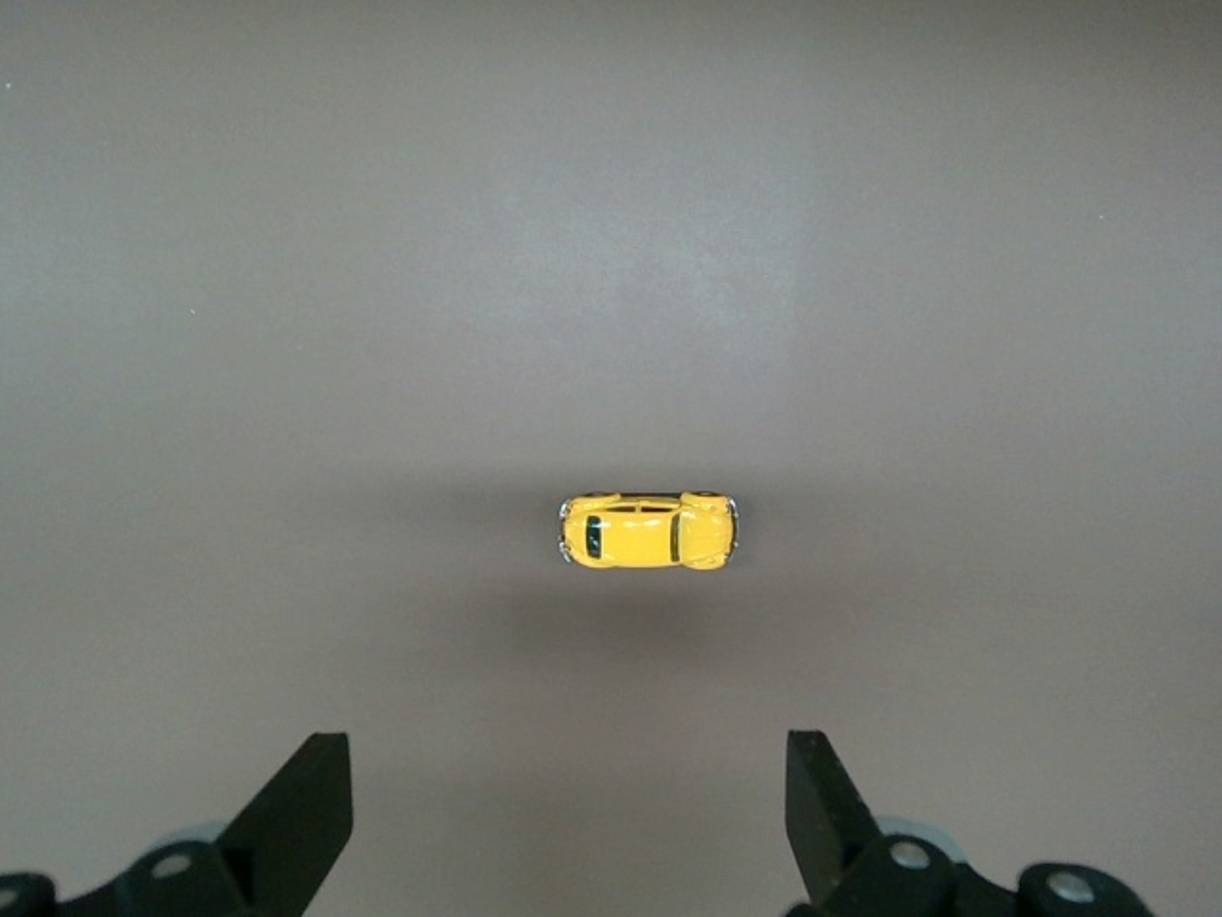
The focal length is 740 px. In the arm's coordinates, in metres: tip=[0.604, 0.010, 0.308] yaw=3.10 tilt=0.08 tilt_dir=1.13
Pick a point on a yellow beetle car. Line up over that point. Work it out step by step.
Yellow beetle car: at (608, 530)
Where the gripper would land: (614, 496)
Offset right in the image ≈ -0.003 m
Offset up in the image ≈ -0.017 m
Image right, in the arm's axes = (cos(yaw), sin(yaw)) = (cos(3.10), sin(3.10)) = (-0.999, 0.042)
Image up, in the arm's axes = (-sin(yaw), cos(yaw)) = (-0.042, -0.999)
Move = offset right · image right + offset up · image up = -0.003 · (-0.999, 0.042) + (-0.017) · (-0.042, -0.999) = (0.004, 0.017) m
Goal = tip + move = (0.604, 0.010) + (0.004, 0.017) = (0.608, 0.027) m
Distance to move = √(0.004² + 0.017²) = 0.017 m
Lined up already (within 0.02 m)? 0.017 < 0.02, so yes
